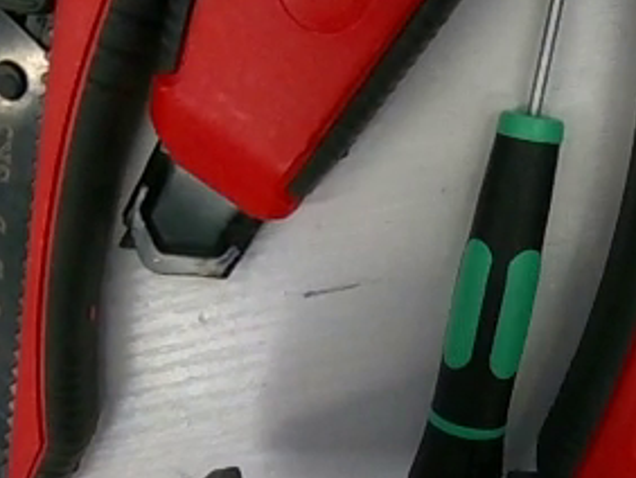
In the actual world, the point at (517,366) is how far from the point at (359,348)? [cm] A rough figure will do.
roughly 3 cm
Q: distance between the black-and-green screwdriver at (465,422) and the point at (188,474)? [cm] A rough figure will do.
I'd say 6 cm.
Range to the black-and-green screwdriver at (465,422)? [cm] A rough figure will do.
14 cm from the camera.
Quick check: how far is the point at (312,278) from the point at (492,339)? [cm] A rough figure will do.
3 cm or so.
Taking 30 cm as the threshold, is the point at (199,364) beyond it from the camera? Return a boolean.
false
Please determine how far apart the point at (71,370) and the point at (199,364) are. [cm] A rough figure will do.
2 cm or so.
